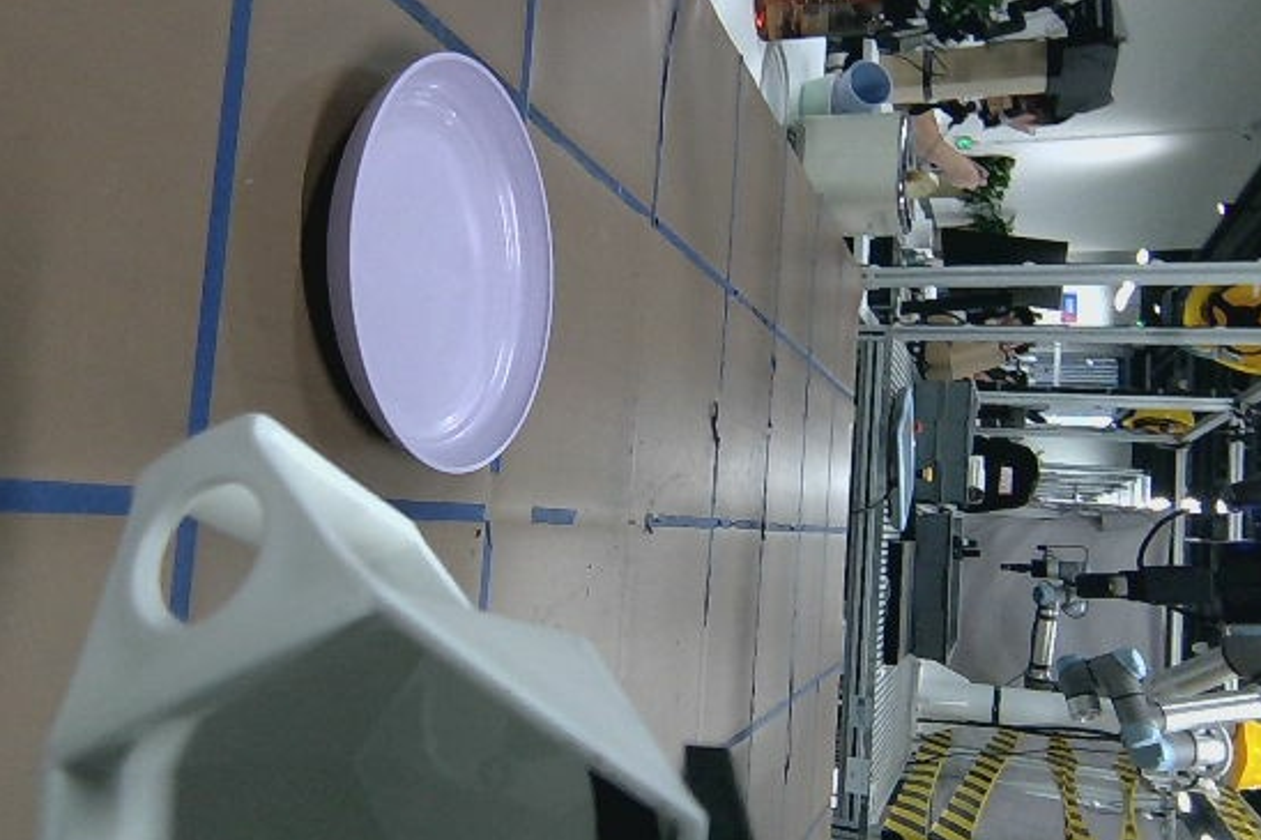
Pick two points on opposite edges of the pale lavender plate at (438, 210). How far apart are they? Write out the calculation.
Physical size ≈ 19.1 cm
Edge pixels: (439, 54), (439, 468)
Apparent size = 468 − 54 = 414 px
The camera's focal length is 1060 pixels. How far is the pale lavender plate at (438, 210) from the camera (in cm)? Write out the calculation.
Distance from the camera = focal length × physical size ÷ apparent size = 1060 × 19.1 ÷ 414 = 48.9 cm
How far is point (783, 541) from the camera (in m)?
1.390
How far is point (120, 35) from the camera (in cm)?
34.2
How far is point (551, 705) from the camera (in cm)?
15.4
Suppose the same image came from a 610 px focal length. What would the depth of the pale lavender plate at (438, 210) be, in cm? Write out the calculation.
Distance from the camera = focal length × physical size ÷ apparent size = 610 × 19.1 ÷ 414 = 28.1 cm
